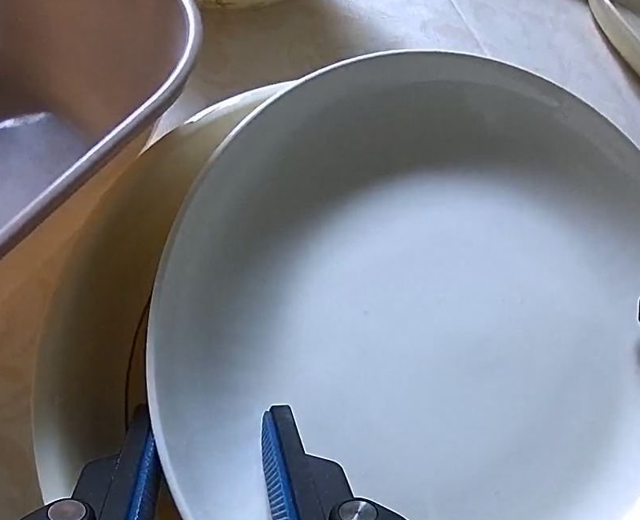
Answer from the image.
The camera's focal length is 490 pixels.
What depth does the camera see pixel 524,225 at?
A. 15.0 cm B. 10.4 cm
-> A.
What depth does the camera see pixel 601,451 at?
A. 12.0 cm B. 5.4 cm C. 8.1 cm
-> A.
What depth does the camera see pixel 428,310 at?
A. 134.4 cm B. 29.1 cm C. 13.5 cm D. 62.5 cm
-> C.
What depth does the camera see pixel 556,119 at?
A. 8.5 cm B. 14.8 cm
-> B.
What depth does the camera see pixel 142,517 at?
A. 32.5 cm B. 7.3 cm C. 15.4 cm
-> B.
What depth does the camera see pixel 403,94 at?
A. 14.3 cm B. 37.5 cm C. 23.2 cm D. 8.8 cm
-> A.
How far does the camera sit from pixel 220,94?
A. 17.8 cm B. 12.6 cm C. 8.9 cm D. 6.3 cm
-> A.
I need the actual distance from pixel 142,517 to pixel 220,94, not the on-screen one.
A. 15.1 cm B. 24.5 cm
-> A.
